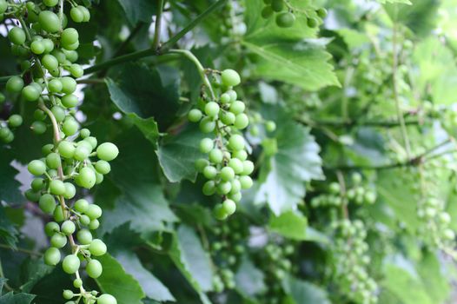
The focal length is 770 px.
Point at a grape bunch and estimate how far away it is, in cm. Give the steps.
Location: (224, 144)
Edges: (222, 71), (226, 217)
Apparent size = sqrt((226 - 222)**2 + (217 - 71)**2) = 146 px
True size ~ 9.9 cm
Distance = focal length * true size / apparent size = 770 * 9.9 / 146 = 52.2 cm
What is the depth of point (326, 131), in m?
0.92
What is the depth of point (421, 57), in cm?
89.4
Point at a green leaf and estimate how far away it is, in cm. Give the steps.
Location: (288, 166)
Edges: (277, 214), (297, 124)
Apparent size = sqrt((297 - 277)**2 + (214 - 124)**2) = 92 px
True size ~ 9.4 cm
Distance = focal length * true size / apparent size = 770 * 9.4 / 92 = 78.7 cm
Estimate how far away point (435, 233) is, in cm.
79.8
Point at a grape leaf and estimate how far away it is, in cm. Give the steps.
Location: (181, 155)
Edges: (170, 181), (192, 126)
Apparent size = sqrt((192 - 170)**2 + (181 - 126)**2) = 59 px
True size ~ 4.5 cm
Distance = focal length * true size / apparent size = 770 * 4.5 / 59 = 58.7 cm
